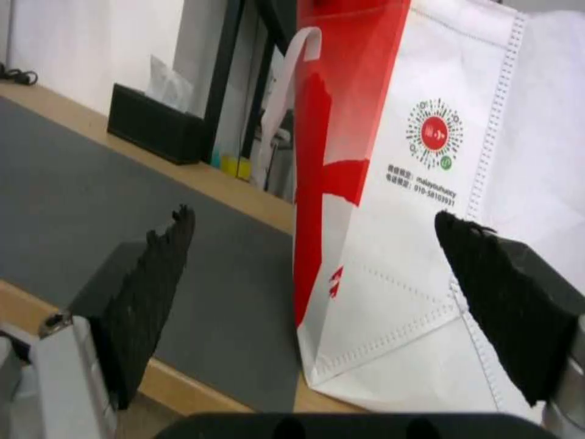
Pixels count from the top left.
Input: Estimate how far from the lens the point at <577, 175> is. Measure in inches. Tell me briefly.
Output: Seen from the camera, the point at <577, 175> lies at a depth of 9.1in.
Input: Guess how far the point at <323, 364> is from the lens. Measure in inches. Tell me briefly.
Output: Seen from the camera, the point at <323, 364> lies at a depth of 10.4in.
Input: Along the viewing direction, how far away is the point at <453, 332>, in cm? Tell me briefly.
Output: Looking through the camera, the point at <453, 332> is about 25.5cm away.
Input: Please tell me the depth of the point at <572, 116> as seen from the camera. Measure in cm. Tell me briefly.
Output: Along the camera's viewing axis, the point at <572, 116> is 22.5cm out.
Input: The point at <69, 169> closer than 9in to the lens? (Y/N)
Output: N
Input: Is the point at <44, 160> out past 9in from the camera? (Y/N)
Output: Y
